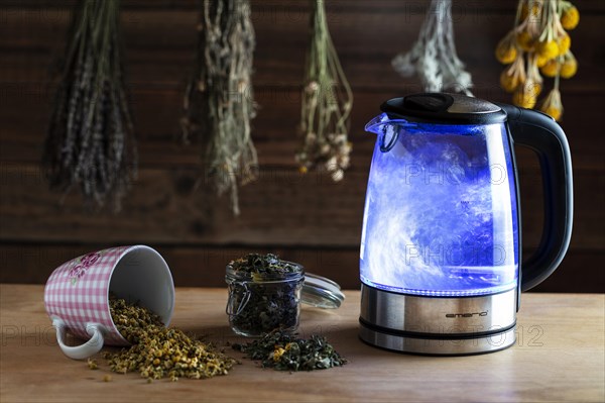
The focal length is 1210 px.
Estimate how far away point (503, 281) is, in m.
1.117
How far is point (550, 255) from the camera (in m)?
1.148
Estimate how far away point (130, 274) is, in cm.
118.5
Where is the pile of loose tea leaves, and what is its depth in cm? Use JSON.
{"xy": [160, 347], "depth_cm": 107.0}
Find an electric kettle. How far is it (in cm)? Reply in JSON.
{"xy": [456, 222], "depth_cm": 109.1}
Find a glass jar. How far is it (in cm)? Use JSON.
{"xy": [264, 300], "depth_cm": 114.1}
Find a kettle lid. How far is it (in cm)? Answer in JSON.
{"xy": [444, 109], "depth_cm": 107.6}
